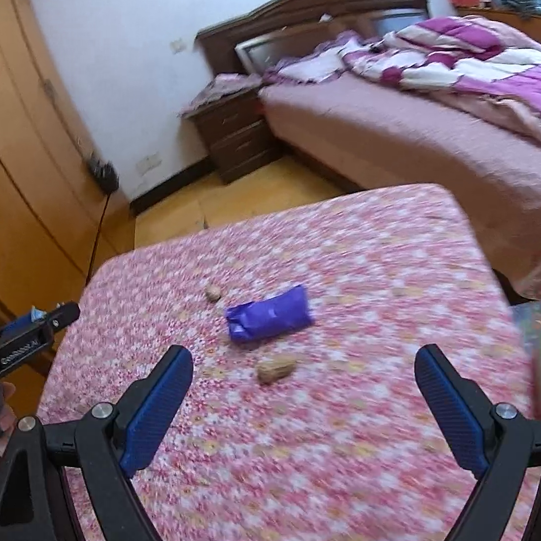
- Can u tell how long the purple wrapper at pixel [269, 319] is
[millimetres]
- roughly 76 millimetres
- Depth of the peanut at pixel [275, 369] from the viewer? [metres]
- roughly 0.235 metres
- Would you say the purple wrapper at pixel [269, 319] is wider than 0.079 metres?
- nope
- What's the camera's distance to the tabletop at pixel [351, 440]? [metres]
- roughly 0.187 metres
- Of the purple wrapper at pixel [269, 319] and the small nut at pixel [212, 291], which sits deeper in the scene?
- the small nut
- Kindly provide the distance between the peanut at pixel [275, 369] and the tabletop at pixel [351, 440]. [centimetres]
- roughly 8.3 centimetres
